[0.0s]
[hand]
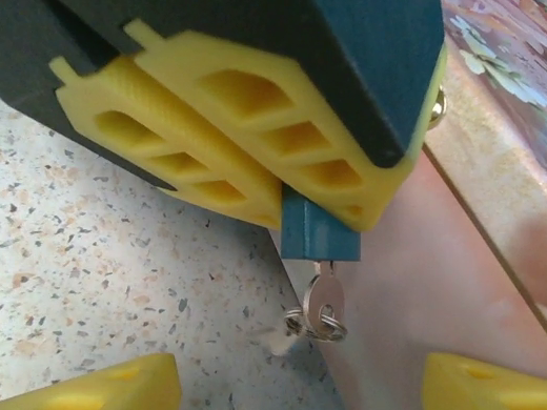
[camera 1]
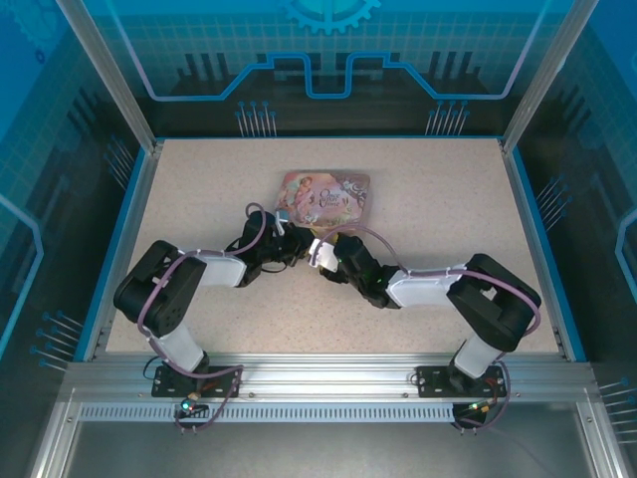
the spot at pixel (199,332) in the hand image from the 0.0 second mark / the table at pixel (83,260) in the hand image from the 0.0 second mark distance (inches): 1.9
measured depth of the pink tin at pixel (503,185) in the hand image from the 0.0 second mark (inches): 3.1
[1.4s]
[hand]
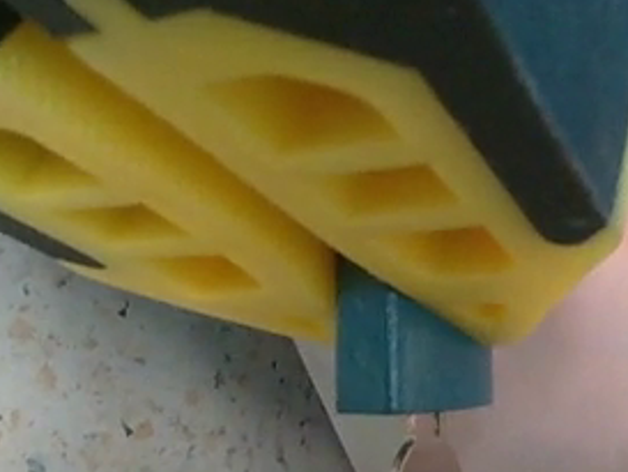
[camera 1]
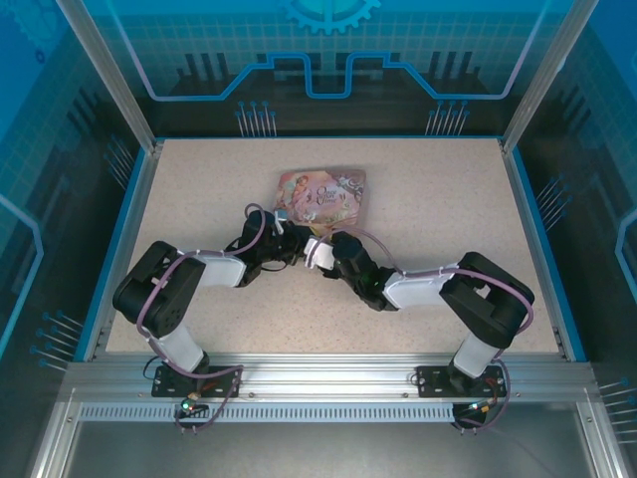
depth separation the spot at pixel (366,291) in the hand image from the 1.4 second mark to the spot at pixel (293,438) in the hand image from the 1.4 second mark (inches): 4.0
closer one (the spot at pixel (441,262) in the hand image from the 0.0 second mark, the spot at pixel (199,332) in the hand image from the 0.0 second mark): spot at pixel (441,262) in the hand image from the 0.0 second mark
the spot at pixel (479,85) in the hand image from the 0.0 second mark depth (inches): 3.4
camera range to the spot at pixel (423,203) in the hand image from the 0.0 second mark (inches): 3.6
